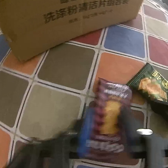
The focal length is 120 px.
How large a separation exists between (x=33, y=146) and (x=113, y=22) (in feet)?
0.679

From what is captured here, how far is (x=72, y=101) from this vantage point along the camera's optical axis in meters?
0.138

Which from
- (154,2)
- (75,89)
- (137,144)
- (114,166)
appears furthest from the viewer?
(154,2)

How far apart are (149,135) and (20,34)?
0.523ft

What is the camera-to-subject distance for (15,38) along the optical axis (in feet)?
0.383

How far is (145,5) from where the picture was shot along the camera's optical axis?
25.1cm

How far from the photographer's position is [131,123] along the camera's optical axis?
0.287 ft

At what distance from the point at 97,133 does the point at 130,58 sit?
0.383 feet

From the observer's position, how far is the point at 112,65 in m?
0.159

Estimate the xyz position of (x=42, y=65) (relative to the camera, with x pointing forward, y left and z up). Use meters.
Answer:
(0.161, 0.058, 0.025)

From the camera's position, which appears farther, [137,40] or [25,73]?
[137,40]

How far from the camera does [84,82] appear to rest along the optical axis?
5.83 inches

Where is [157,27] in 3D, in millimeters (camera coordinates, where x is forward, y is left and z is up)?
(203, -156, 124)

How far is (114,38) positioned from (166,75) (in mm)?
103

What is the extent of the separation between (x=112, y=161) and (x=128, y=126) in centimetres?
5.5

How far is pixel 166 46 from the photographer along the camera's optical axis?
0.179 metres

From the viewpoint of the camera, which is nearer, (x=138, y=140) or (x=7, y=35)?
(x=138, y=140)

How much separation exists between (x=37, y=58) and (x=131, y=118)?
147 millimetres

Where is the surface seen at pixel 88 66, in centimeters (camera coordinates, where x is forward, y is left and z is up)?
(15.9, -0.6, 2.4)

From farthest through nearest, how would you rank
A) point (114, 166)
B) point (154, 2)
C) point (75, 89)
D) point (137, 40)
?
point (154, 2), point (137, 40), point (75, 89), point (114, 166)

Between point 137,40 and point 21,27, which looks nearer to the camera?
point 21,27

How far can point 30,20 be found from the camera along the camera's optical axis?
11.1 centimetres

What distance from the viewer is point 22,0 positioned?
85mm
